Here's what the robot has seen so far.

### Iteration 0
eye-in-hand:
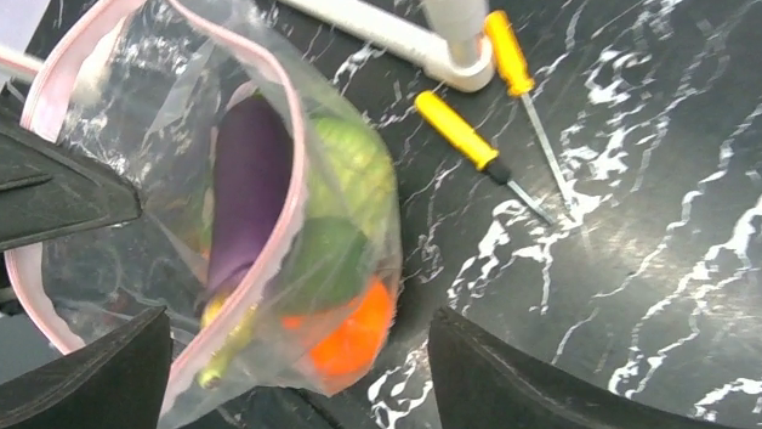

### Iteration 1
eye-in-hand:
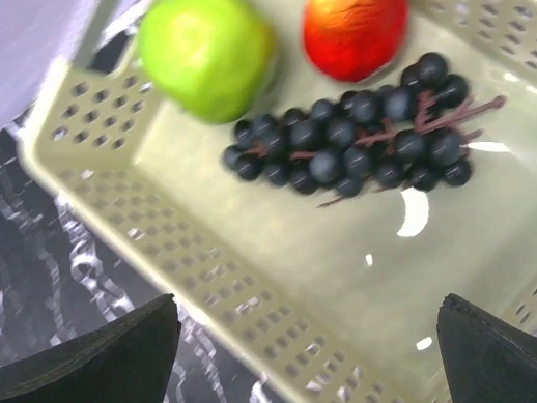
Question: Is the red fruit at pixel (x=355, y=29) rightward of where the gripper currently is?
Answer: Yes.

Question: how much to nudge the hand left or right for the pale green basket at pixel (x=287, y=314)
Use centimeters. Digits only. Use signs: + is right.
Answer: -1.3

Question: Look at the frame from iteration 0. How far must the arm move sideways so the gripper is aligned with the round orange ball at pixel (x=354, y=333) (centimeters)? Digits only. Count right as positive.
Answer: +3.2

